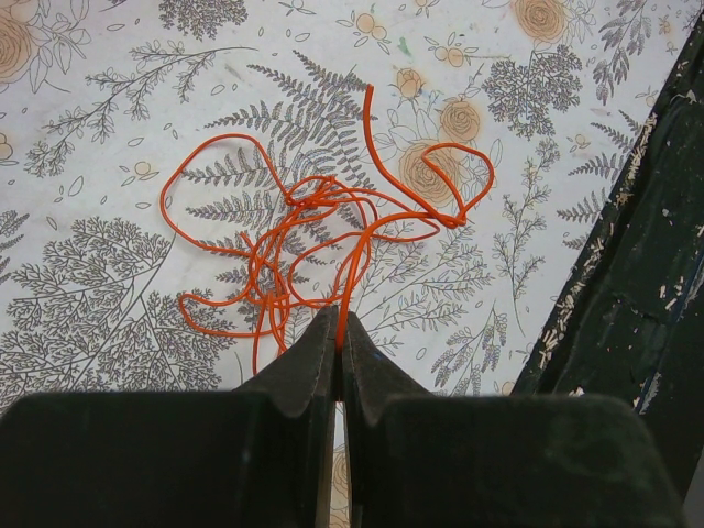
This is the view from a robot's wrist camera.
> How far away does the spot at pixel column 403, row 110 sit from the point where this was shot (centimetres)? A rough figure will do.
26 centimetres, roughly.
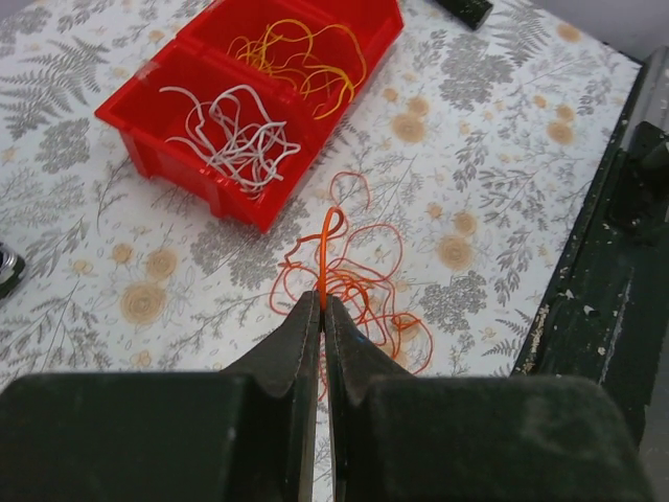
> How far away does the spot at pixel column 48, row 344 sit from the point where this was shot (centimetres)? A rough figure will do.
36 centimetres, roughly.
